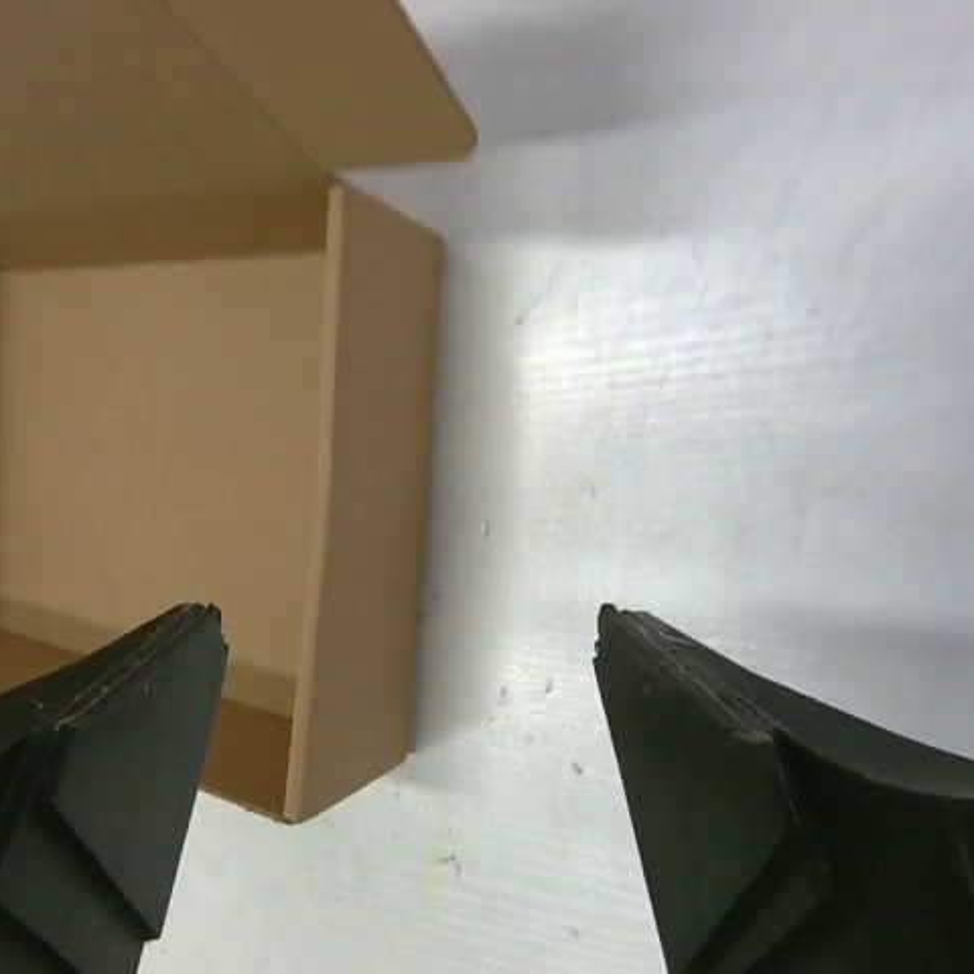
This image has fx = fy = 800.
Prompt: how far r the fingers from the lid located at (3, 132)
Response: Roughly 17.7 cm.

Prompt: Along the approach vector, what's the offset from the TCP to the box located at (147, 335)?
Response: Roughly 18.5 cm.

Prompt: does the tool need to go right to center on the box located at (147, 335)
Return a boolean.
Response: False

